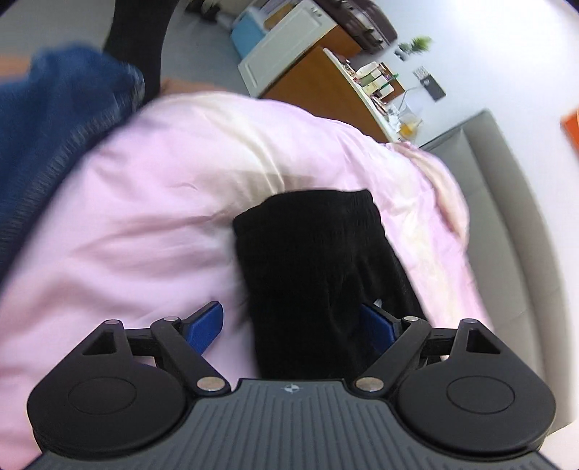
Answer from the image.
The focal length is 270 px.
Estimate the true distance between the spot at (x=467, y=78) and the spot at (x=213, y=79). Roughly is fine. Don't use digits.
one hundred forty-six centimetres
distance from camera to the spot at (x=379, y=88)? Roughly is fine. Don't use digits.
one hundred sixteen centimetres
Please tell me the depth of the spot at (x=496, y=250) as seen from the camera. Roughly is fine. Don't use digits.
ninety-four centimetres
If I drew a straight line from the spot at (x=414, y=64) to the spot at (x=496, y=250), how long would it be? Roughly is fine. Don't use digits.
one hundred sixteen centimetres
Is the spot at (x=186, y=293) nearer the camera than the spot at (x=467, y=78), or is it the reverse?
the spot at (x=186, y=293)
